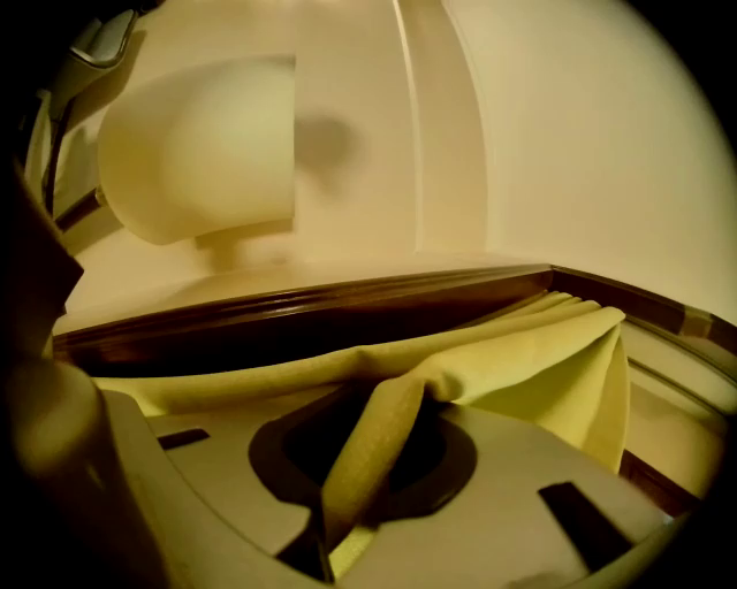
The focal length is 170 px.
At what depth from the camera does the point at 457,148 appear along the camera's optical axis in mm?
768

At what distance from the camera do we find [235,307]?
100mm

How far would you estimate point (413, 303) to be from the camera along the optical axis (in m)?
0.14

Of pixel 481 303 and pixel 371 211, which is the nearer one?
pixel 481 303

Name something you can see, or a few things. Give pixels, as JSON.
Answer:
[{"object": "curtain", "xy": [554, 357]}]

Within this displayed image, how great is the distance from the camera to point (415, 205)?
76.2 centimetres

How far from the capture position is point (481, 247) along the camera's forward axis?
1.07 metres

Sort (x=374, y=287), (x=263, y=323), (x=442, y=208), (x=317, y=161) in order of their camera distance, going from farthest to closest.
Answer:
1. (x=442, y=208)
2. (x=317, y=161)
3. (x=374, y=287)
4. (x=263, y=323)

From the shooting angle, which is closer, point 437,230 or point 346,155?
point 346,155

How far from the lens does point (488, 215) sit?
101.6cm

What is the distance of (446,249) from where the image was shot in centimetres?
92.5

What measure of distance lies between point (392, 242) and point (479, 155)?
0.92m

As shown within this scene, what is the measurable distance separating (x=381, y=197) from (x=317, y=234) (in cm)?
31.7

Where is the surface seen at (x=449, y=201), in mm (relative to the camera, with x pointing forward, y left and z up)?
(846, -430, 522)

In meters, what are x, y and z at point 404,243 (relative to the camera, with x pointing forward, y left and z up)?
(0.796, -0.156, 0.250)

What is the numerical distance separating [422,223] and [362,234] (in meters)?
0.33

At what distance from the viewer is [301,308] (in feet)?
0.36

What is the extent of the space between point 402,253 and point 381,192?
29.2 centimetres
